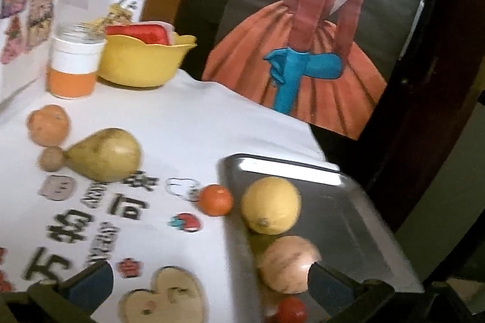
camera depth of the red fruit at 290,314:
207 mm
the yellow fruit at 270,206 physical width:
57 mm
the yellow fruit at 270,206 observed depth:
272 mm
